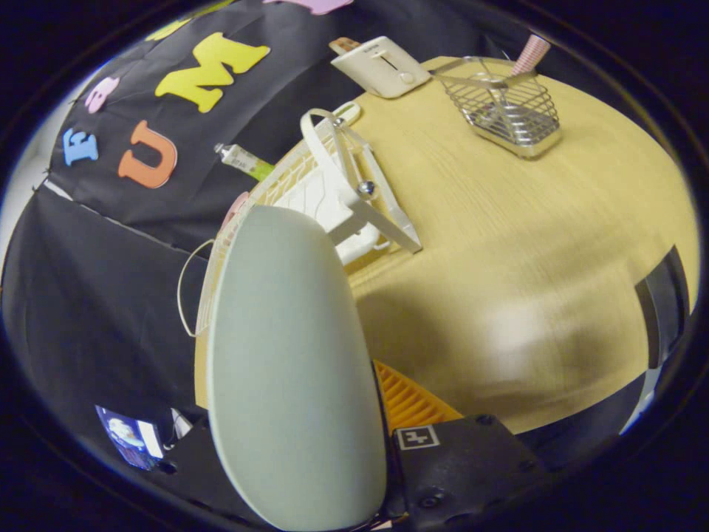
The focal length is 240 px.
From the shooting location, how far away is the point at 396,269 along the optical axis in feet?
0.728

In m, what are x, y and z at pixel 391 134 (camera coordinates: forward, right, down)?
(0.330, 0.062, -0.247)

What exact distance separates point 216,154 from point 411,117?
2.336 ft

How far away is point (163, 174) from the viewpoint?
0.658 meters

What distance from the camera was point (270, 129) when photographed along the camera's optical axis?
2.054 ft

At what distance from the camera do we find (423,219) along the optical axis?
224 millimetres

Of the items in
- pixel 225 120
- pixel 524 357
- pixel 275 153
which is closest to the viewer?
pixel 524 357

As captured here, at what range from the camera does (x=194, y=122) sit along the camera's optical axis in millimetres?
513

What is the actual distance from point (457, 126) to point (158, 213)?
122.3 centimetres

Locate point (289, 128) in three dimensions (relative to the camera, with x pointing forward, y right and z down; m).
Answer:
(0.635, -0.209, -0.522)

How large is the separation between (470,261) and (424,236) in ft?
0.185

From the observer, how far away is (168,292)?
78.3cm

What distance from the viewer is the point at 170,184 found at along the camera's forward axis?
71.1cm

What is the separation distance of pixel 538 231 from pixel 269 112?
79.2 cm

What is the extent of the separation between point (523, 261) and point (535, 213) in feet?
0.165

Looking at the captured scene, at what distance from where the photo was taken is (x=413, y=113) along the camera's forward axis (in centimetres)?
31.7

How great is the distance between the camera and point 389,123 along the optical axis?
35.2 cm

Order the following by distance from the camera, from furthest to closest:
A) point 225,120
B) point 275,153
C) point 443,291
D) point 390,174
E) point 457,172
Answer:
1. point 275,153
2. point 225,120
3. point 390,174
4. point 457,172
5. point 443,291

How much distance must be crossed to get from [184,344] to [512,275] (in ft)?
3.623

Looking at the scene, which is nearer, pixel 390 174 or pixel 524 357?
pixel 524 357

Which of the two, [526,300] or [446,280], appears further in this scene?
[446,280]

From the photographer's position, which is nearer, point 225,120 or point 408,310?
point 408,310

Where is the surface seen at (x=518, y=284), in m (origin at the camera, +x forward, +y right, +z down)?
(0.141, 0.118, 0.015)
